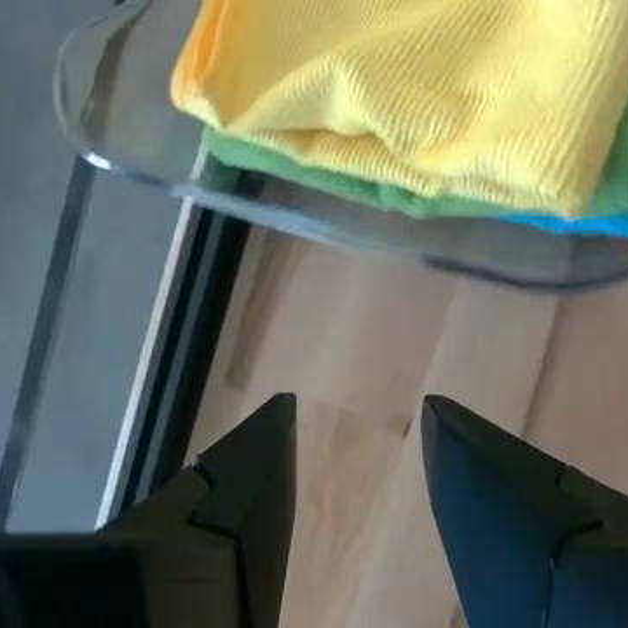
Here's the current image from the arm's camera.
Question: Is a 0.9 inches forward movement of the gripper going to overshoot the yellow towel @ (x=436, y=96) with the fingertips? (Y/N)
Answer: N

Question: If the gripper stays perfectly still, does the yellow towel @ (x=436, y=96) have to move to the right to line up with it? (Y/N)
Answer: N

